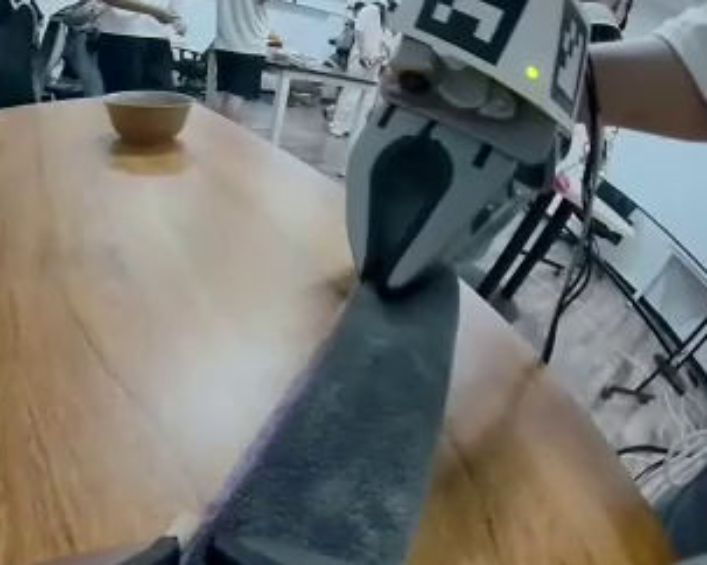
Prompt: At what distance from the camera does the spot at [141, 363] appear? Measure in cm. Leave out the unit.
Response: 13.4

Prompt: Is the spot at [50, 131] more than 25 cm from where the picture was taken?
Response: yes

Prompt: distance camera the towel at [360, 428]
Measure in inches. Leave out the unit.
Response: 5.8

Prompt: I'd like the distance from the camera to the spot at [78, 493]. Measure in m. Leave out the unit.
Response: 0.079

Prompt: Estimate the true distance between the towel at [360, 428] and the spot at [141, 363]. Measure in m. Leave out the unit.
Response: 0.102

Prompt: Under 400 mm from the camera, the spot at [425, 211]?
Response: yes

